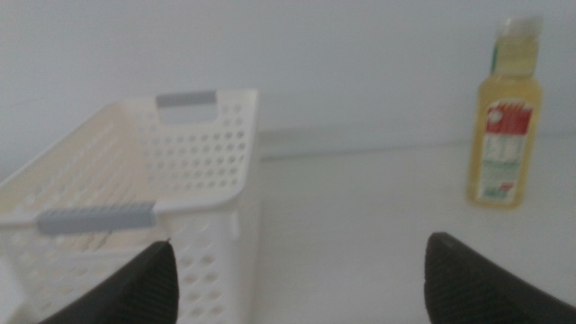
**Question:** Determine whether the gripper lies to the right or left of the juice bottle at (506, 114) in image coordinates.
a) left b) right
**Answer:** a) left

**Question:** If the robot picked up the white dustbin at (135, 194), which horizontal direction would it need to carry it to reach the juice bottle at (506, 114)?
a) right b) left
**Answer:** a) right

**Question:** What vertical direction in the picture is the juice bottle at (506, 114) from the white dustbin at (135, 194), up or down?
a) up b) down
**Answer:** a) up

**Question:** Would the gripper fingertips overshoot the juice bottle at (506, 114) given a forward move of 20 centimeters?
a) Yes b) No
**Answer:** b) No

